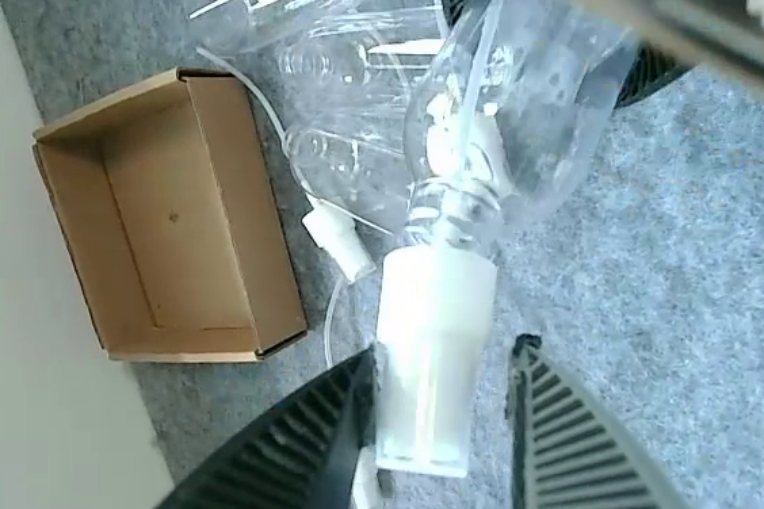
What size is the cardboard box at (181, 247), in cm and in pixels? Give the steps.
Real size ≈ 15.4 cm
Endpoints: (128, 88), (219, 360)
Size in the image = √((219 − 128)² + (360 − 88)²) = 287 px
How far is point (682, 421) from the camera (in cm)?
25.6
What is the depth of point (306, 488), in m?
0.094
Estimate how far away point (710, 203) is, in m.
0.225
